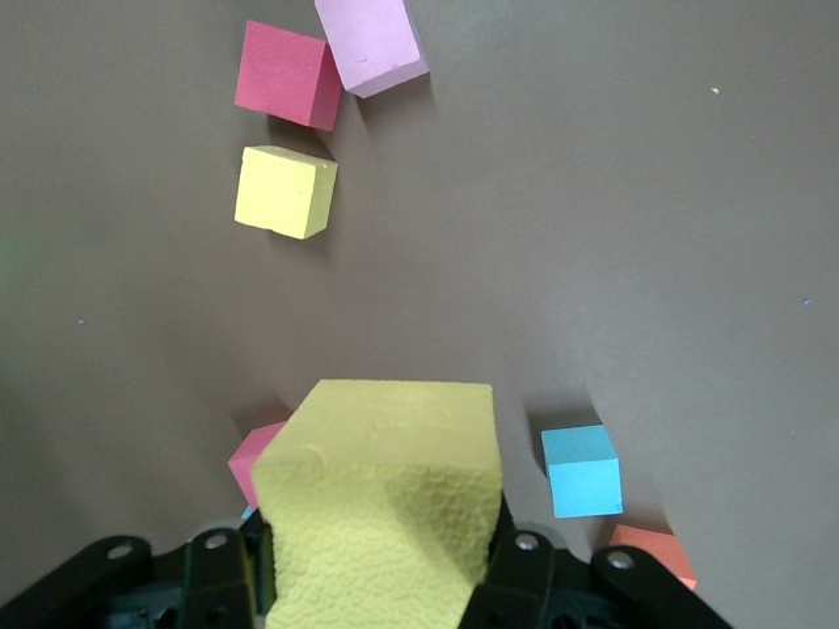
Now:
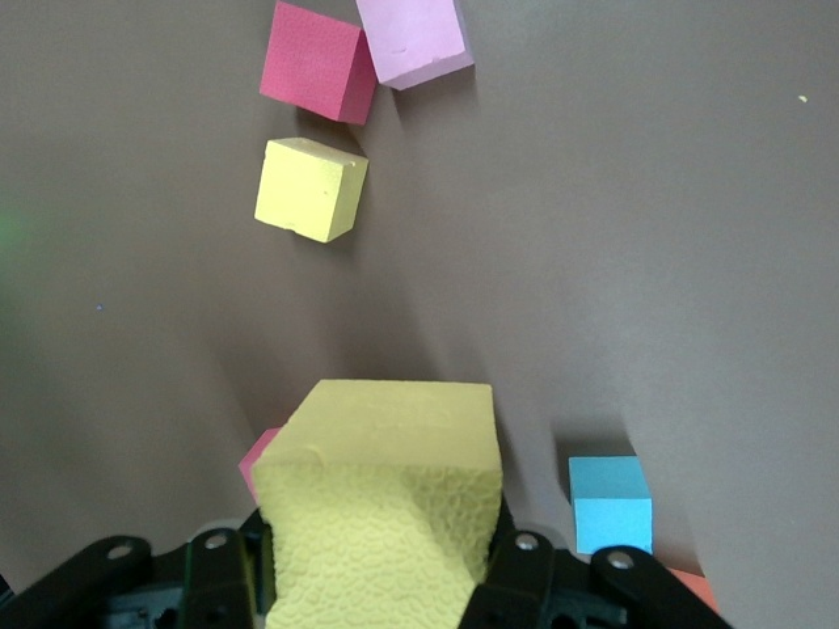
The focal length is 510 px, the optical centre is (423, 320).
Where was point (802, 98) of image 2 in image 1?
[715, 90]
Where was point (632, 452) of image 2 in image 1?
[598, 421]
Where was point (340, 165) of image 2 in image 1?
[312, 167]
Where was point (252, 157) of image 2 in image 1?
[230, 164]
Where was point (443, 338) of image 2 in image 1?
[417, 326]
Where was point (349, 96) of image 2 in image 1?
[317, 104]
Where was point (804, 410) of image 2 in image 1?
[745, 369]
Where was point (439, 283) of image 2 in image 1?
[410, 274]
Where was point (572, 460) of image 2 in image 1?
[544, 433]
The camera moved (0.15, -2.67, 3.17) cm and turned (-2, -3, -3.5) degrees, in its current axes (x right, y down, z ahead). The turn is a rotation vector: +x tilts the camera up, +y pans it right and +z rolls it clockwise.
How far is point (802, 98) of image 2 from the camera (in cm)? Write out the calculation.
In image 1: (715, 90)
Lens distortion: small
Without the rotation = (715, 90) rotated by (2, 3, 3.5) degrees = (772, 80)
Shift in x = 772 − 802 = -30 px
Pixels from centre = 772 − 423 = 349 px
Depth = (focal length × move right − pixels from centre × move ahead) / shift = (510 × 0.15 − 349 × 3.17) / (-30) = (76.5 − 1106.33) / (-30) = -1029.83 / (-30) = 34.3 cm
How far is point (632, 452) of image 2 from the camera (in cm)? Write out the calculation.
In image 1: (598, 421)
Lens distortion: small
Without the rotation = (598, 421) rotated by (2, 3, 3.5) degrees = (621, 416)
Shift in y = 416 − 452 = -36 px
Pixels from centre = 416 − 320 = 96 px
Depth = (focal length × move down − pixels from centre × move ahead) / shift = (510 × (-2.67) − 96 × 3.17) / (-36) = (-1361.7 − 304.32) / (-36) = -1666.02 / (-36) = 46.3 cm
